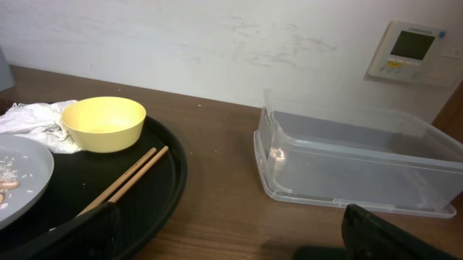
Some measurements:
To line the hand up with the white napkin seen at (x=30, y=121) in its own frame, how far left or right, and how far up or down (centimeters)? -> left by 29.3, down by 6.0
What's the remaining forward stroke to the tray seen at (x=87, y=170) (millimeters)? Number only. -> 197
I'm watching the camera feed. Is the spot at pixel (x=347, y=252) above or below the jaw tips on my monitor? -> below
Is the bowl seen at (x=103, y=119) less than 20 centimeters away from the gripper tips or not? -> no
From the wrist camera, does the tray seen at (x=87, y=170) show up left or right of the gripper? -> left
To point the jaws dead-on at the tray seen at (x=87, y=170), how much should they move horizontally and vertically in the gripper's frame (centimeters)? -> left by 19.8, down by 11.6
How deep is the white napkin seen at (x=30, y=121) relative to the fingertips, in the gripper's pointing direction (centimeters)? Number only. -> 23.9
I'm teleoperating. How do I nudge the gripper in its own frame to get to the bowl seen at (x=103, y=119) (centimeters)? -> left by 22.3, down by 8.4, forward by 30.7
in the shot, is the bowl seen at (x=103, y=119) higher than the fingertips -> yes
